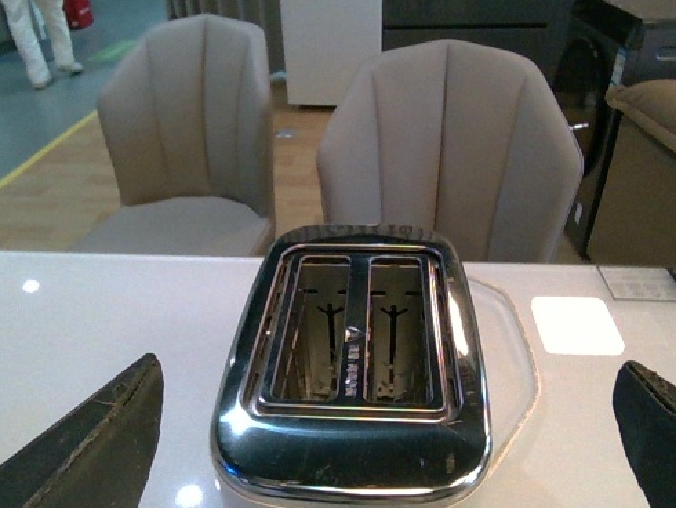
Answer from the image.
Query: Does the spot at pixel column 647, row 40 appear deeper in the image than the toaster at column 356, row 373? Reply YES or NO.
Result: YES
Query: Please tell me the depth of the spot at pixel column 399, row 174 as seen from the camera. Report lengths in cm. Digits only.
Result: 112.0
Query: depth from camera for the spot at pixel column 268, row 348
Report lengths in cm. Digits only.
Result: 34.8
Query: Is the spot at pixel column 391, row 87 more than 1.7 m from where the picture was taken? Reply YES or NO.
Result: NO
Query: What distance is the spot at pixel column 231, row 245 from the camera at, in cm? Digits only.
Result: 134.6
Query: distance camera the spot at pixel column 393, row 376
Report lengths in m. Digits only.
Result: 0.475
